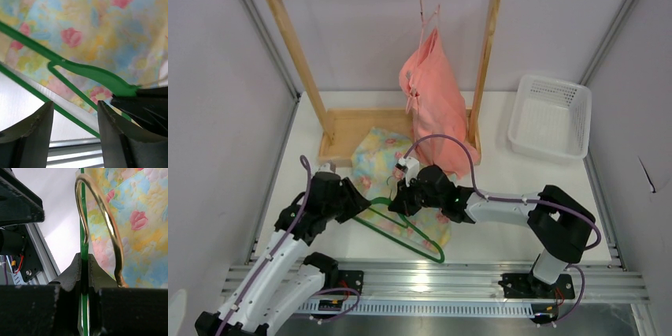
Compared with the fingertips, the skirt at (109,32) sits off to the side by 5.3 cm to the right.
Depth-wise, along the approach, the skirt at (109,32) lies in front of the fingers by 13.5 cm.
